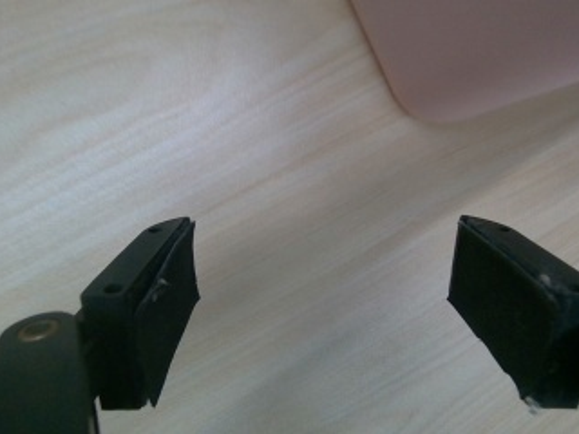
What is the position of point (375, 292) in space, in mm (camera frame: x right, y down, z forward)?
(37, 33, 171)

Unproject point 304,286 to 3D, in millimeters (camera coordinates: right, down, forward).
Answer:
(6, 29, 163)

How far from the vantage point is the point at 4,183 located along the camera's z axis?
135 mm

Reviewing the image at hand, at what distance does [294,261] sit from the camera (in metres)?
0.161

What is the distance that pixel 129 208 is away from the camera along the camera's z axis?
0.145 m

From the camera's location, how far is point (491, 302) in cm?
8.5

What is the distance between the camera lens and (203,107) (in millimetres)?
151

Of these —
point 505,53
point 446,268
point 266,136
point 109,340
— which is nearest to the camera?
point 109,340

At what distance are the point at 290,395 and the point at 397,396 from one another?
50mm

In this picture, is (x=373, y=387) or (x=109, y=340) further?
(x=373, y=387)

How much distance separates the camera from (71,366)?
0.182ft

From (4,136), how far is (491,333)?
16.1cm

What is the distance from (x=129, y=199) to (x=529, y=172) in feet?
0.592

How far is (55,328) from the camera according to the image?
0.063 metres

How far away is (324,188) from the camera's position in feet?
0.536

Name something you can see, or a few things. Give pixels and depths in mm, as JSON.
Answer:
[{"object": "pink box", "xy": [516, 55], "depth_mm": 114}]

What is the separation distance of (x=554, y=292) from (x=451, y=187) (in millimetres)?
117

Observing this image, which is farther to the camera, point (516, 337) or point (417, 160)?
point (417, 160)
